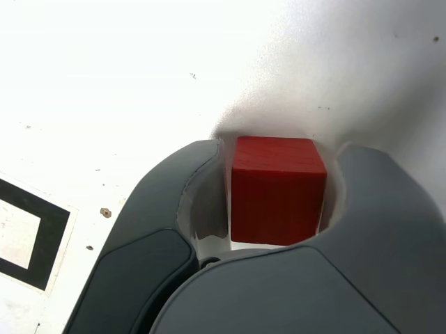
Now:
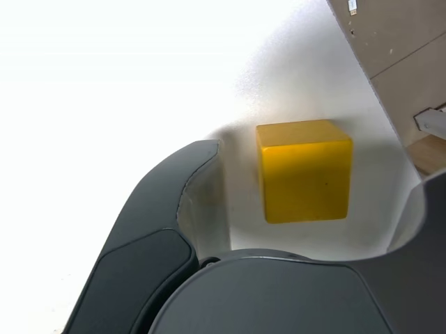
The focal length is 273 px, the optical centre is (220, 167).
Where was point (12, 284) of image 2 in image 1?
out of view
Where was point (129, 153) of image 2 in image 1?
out of view
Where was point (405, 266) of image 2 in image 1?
on the gripper
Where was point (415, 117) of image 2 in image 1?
out of view
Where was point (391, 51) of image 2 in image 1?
out of view
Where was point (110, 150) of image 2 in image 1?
out of view
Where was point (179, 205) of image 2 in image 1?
on the gripper
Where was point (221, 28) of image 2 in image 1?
out of view
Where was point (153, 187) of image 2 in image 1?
on the gripper
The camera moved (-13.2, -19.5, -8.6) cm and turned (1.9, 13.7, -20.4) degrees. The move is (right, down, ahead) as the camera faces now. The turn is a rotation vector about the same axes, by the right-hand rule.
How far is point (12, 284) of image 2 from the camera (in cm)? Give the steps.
In image 1: out of view, so can't triangulate
Estimated depth ≈ 21.2 cm
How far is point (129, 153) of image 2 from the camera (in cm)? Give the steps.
In image 1: out of view, so can't triangulate
Estimated depth ≈ 16.5 cm
